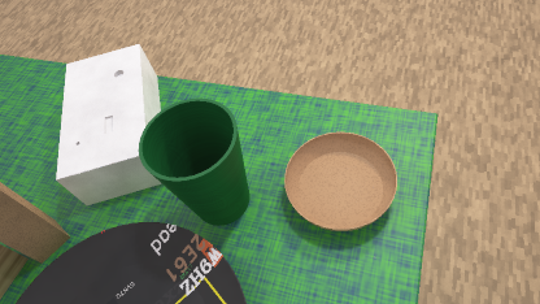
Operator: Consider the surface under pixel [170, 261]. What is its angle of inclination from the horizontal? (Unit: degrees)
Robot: Approximately 21 deg.
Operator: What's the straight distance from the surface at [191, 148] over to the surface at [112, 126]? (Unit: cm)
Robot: Approximately 10.0 centimetres.
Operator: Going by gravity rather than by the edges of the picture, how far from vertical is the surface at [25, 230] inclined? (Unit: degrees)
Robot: Approximately 0 deg.
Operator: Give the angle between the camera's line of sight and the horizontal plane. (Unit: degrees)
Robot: Approximately 55 deg.
